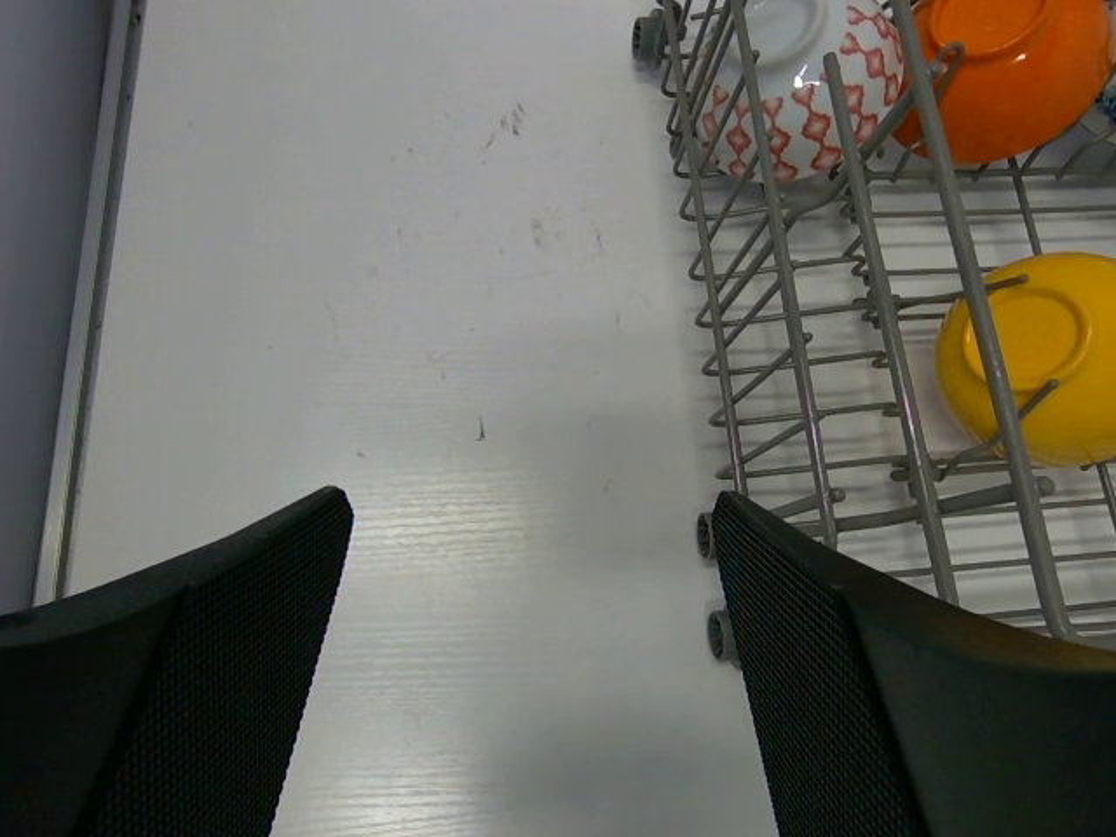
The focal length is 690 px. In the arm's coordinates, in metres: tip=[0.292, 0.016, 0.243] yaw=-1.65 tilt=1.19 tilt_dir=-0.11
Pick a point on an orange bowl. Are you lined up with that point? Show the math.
Orange bowl: at (1036, 65)
Going straight down, the gripper lands at: (513, 584)
Error right in the image ≈ 0.259 m
Error up in the image ≈ 0.256 m
Image right, in the arm's axes = (cos(yaw), sin(yaw)) = (cos(-1.65), sin(-1.65)) = (-0.079, -0.997)
Image up, in the arm's axes = (-sin(yaw), cos(yaw)) = (0.997, -0.079)
Move = error right * image right + error up * image up = 0.259 * (-0.079, -0.997) + 0.256 * (0.997, -0.079) = (0.235, -0.278) m
Goal = tip + move = (0.292, 0.016) + (0.235, -0.278) = (0.527, -0.262) m
Length of the move = sqrt(0.235^2 + (-0.278)^2) = 0.364 m
Lined up (within 0.02 m)? 0.364 >= 0.02, so no
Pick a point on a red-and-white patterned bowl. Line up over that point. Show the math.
Red-and-white patterned bowl: at (796, 34)
Going straight down, the gripper lands at: (513, 584)
Error right in the image ≈ 0.131 m
Error up in the image ≈ 0.262 m
Image right, in the arm's axes = (cos(yaw), sin(yaw)) = (cos(-1.65), sin(-1.65)) = (-0.079, -0.997)
Image up, in the arm's axes = (-sin(yaw), cos(yaw)) = (0.997, -0.079)
Move = error right * image right + error up * image up = 0.131 * (-0.079, -0.997) + 0.262 * (0.997, -0.079) = (0.251, -0.151) m
Goal = tip + move = (0.292, 0.016) + (0.251, -0.151) = (0.543, -0.135) m
Length of the move = sqrt(0.251^2 + (-0.151)^2) = 0.293 m
Already lined up (within 0.02 m)? 0.293 >= 0.02, so no
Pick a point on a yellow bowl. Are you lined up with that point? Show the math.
Yellow bowl: at (1055, 321)
Going straight down, the gripper lands at: (513, 584)
Error right in the image ≈ 0.245 m
Error up in the image ≈ 0.114 m
Image right, in the arm's axes = (cos(yaw), sin(yaw)) = (cos(-1.65), sin(-1.65)) = (-0.079, -0.997)
Image up, in the arm's axes = (-sin(yaw), cos(yaw)) = (0.997, -0.079)
Move = error right * image right + error up * image up = 0.245 * (-0.079, -0.997) + 0.114 * (0.997, -0.079) = (0.094, -0.253) m
Goal = tip + move = (0.292, 0.016) + (0.094, -0.253) = (0.386, -0.237) m
Length of the move = sqrt(0.094^2 + (-0.253)^2) = 0.270 m
Lined up (within 0.02 m)? 0.270 >= 0.02, so no
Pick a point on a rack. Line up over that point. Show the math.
Rack: at (830, 278)
Going straight down, the gripper lands at: (513, 584)
Error right in the image ≈ 0.195 m
Error up in the image ≈ 0.193 m
Image right, in the arm's axes = (cos(yaw), sin(yaw)) = (cos(-1.65), sin(-1.65)) = (-0.079, -0.997)
Image up, in the arm's axes = (-sin(yaw), cos(yaw)) = (0.997, -0.079)
Move = error right * image right + error up * image up = 0.195 * (-0.079, -0.997) + 0.193 * (0.997, -0.079) = (0.177, -0.210) m
Goal = tip + move = (0.292, 0.016) + (0.177, -0.210) = (0.469, -0.194) m
Length of the move = sqrt(0.177^2 + (-0.210)^2) = 0.275 m
Already lined up (within 0.02 m)? 0.275 >= 0.02, so no
